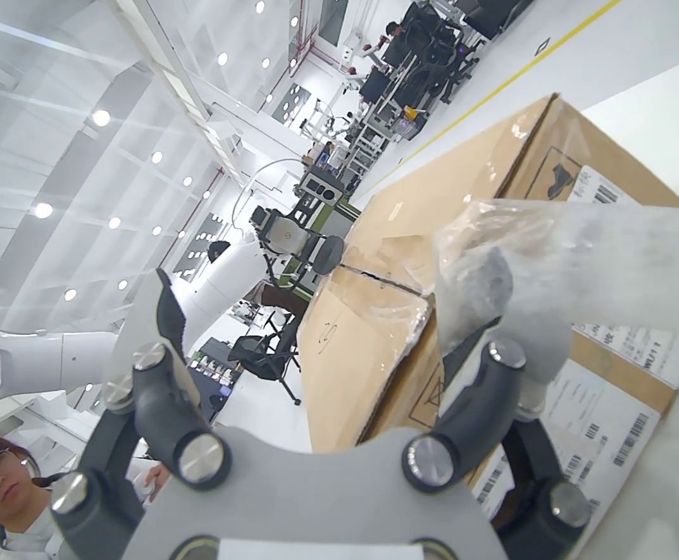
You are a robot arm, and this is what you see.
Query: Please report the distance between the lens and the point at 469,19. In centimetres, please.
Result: 328.2 centimetres.
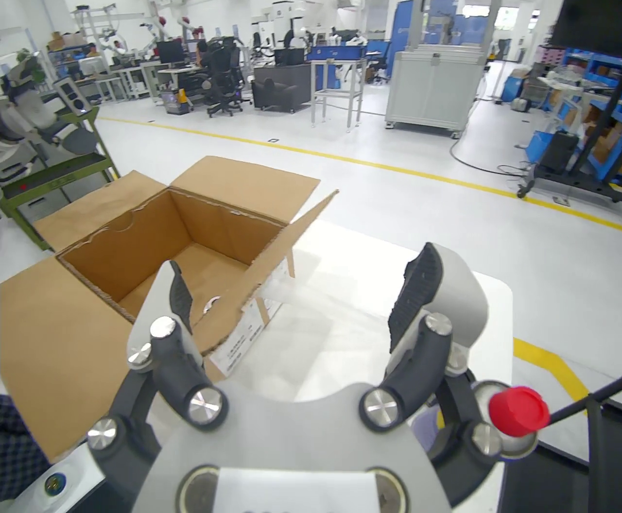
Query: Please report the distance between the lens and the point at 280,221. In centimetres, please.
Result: 38.1 centimetres.
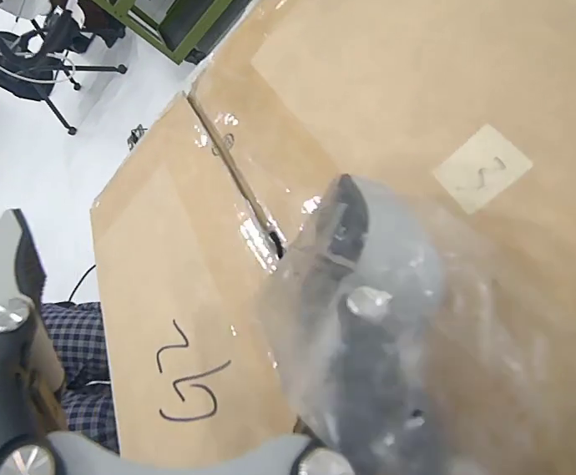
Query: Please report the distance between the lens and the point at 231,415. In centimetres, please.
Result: 15.3 centimetres.
